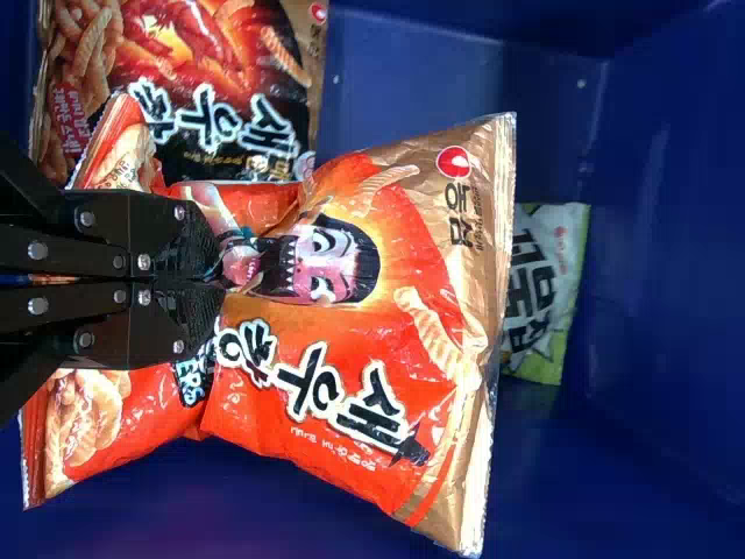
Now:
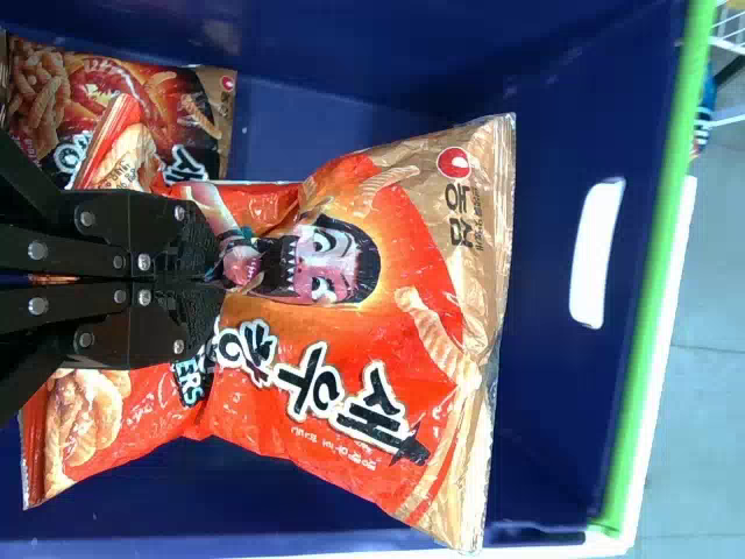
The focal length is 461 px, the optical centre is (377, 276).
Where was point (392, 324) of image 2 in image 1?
moved
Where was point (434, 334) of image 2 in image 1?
moved
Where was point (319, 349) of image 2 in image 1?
moved
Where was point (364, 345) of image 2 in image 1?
moved
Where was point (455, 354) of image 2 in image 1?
moved
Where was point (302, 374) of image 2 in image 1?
moved
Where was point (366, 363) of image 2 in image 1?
moved
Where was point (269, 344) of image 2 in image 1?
moved
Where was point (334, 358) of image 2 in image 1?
moved
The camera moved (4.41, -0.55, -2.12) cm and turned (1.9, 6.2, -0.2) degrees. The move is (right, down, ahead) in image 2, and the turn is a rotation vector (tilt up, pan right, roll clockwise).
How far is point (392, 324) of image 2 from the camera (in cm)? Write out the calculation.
Same point in image 1: it moved, so can't triangulate
Depth by eye ≈ 15.6 cm
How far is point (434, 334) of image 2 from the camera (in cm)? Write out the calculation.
Same point in image 1: it moved, so can't triangulate
Depth by eye ≈ 15.2 cm
